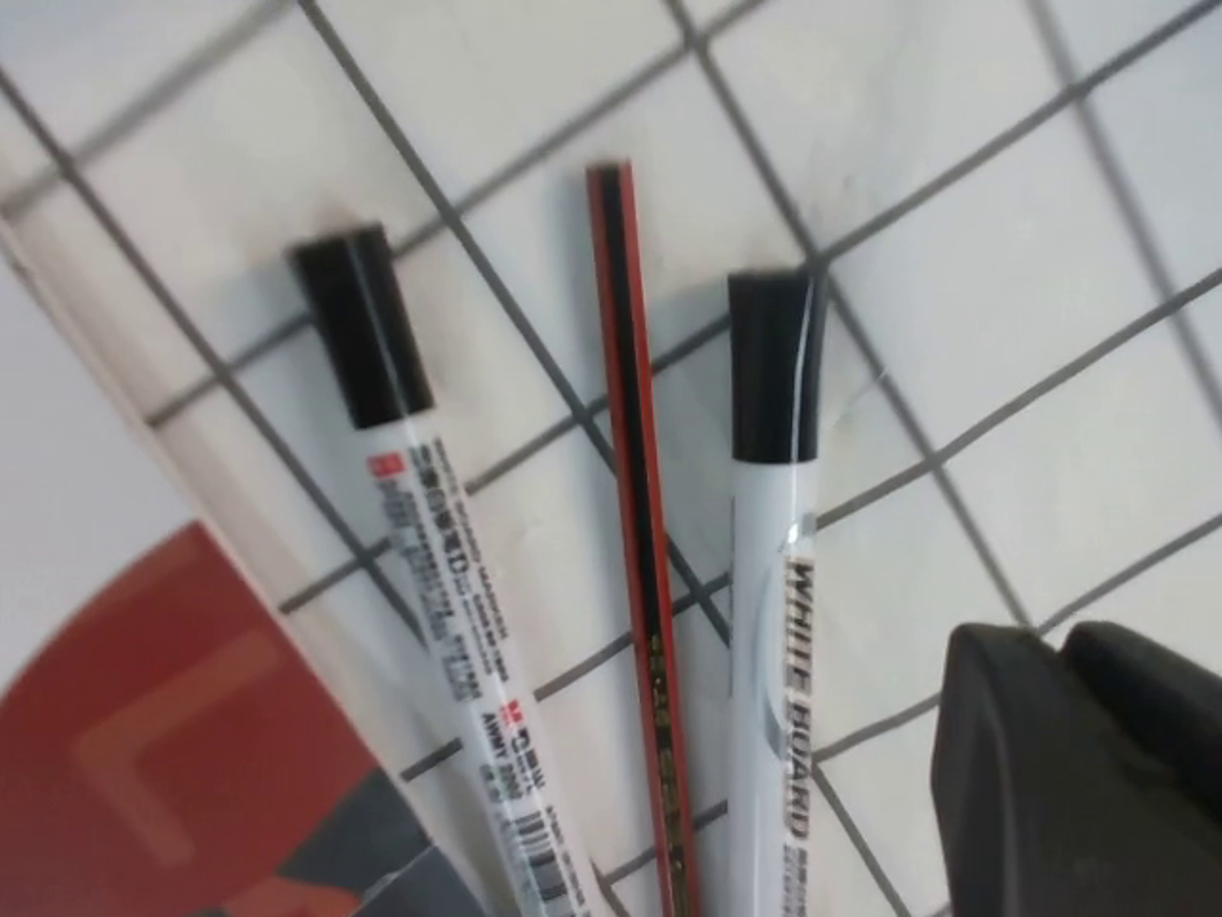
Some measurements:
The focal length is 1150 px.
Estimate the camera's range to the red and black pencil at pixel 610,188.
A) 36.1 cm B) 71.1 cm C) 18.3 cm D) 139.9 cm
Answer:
C
